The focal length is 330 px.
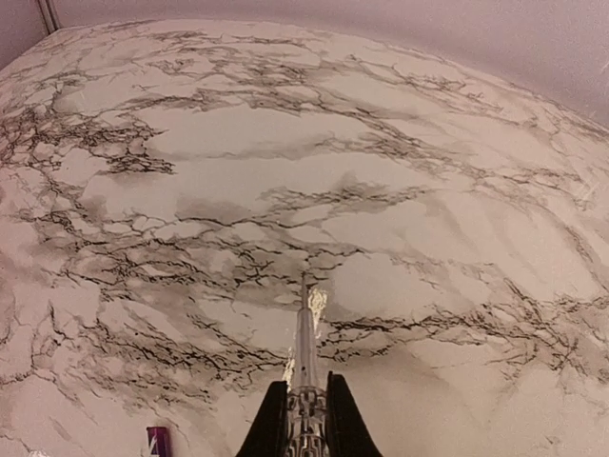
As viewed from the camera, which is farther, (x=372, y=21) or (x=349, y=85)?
(x=372, y=21)

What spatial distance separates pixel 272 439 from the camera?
62mm

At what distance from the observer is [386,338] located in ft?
0.563

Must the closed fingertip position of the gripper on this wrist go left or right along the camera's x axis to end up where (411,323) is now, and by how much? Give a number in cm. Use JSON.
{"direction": "right", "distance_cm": 6.4}

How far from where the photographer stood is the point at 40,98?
1.048 feet

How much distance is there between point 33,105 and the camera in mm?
310

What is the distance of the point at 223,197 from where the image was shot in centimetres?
22.5

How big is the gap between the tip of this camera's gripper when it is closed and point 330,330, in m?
0.082

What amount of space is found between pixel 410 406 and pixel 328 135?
211 millimetres

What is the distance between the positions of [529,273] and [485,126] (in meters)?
0.174

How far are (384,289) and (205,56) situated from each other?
13.30 inches

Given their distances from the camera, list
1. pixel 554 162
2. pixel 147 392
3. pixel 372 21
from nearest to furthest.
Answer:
pixel 147 392
pixel 554 162
pixel 372 21

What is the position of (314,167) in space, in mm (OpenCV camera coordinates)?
(13, -45, 245)

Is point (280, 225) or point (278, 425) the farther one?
point (280, 225)

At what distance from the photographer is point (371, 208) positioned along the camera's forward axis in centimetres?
22.4

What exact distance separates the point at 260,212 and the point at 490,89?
1.128 feet

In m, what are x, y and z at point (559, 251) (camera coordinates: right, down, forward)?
(0.213, 0.021, 0.208)

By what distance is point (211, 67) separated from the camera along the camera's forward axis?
1.109 feet

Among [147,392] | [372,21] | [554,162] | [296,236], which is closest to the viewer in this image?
[147,392]

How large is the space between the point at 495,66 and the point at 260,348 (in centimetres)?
49.0

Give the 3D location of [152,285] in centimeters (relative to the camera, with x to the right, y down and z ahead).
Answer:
(-8.8, 3.6, 18.5)

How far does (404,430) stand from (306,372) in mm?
94

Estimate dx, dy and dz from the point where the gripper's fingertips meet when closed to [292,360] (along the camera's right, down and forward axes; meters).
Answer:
(-0.005, 0.019, 0.070)

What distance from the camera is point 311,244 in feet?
0.677

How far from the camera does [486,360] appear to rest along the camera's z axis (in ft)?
0.532

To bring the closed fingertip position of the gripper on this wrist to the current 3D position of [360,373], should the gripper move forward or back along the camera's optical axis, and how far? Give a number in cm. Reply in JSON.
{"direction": "forward", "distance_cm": 6.6}
